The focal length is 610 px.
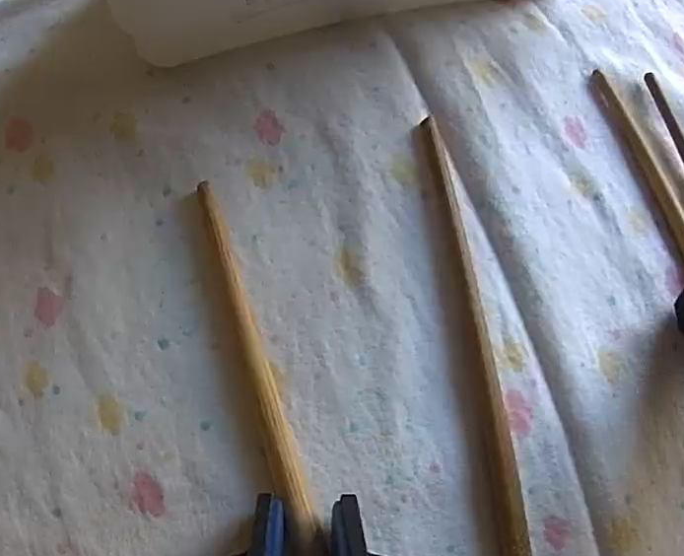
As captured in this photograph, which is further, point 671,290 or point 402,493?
point 671,290

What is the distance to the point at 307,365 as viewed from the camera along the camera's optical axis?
0.13 metres

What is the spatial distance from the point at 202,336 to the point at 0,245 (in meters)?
0.06

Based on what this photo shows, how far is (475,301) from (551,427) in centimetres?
3.5

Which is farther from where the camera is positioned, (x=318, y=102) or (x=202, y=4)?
(x=318, y=102)

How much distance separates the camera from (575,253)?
0.478 ft

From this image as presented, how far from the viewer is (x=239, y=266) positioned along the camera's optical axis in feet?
0.45

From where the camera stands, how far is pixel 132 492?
12.1 cm

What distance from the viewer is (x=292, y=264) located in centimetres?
13.8

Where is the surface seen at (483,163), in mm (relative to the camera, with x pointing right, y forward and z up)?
(36, 149, 29)

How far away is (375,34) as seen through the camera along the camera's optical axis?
6.21 inches

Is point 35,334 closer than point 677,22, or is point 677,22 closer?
point 35,334

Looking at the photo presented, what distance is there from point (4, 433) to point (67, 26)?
0.371ft

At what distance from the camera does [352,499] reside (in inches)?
4.52

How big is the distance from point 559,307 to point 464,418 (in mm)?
36

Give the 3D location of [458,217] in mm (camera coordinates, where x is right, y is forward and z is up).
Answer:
(28, 142, 15)

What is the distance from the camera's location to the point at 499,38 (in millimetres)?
161

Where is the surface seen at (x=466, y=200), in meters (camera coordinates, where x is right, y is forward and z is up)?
(0.030, 0.146, 0.019)

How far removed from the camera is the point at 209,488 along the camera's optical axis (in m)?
0.12

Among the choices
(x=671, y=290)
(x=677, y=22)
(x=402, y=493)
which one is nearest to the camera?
(x=402, y=493)

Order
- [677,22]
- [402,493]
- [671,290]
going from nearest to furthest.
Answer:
[402,493]
[671,290]
[677,22]

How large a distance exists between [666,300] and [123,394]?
0.454 ft

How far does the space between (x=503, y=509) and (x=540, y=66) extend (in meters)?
0.12
